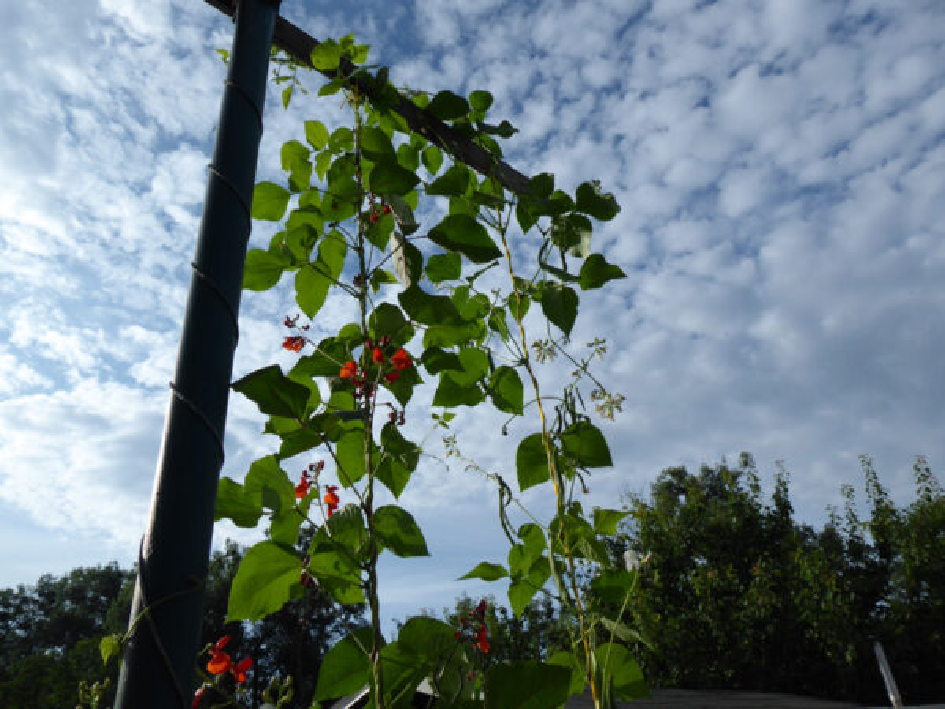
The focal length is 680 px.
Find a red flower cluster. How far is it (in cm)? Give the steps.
Location: (380, 361)
Endpoints: (342, 378), (407, 352)
Apparent size = √((407 − 342)² + (378 − 352)²) = 70 px
Real size ≈ 8.8 cm
Depth = focal length × real size / apparent size = 680 × 8.8 / 70 = 85.5 cm
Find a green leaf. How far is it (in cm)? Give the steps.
Location: (263, 582)
Endpoints: (230, 621), (285, 549)
Apparent size = √((285 − 230)² + (621 − 549)²) = 91 px
Real size ≈ 10.1 cm
Depth = focal length × real size / apparent size = 680 × 10.1 / 91 = 75.5 cm
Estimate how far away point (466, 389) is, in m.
1.036
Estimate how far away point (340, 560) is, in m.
0.752
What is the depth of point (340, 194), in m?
1.029
